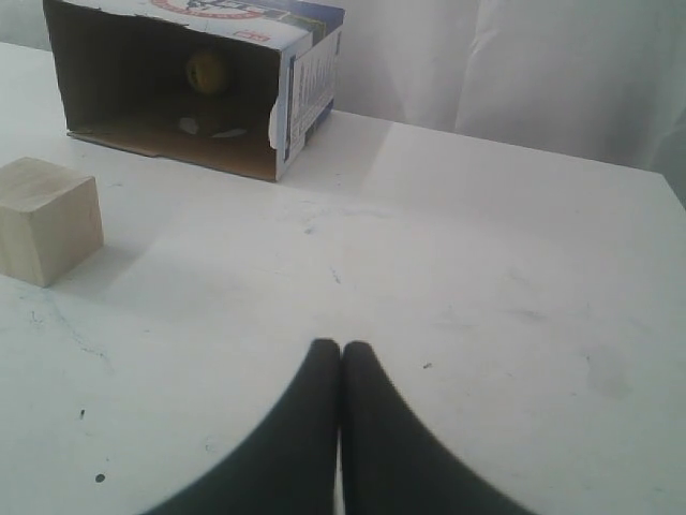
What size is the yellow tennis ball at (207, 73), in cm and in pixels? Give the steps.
Real size ≈ 5.3 cm
Edges: (204, 51), (211, 94)
Size in pixels = √((211 - 204)² + (94 - 51)²) = 44 px
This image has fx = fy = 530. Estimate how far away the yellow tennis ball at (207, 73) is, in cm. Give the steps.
Depth = focal length · real size / size in pixels = 530 · 5.3 / 44 = 63.8 cm
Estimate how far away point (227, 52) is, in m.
0.700
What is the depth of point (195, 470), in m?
0.278
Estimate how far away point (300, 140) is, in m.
0.588
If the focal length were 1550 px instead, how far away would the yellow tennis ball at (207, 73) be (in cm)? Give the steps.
Depth = focal length · real size / size in pixels = 1550 · 5.3 / 44 = 186.7 cm
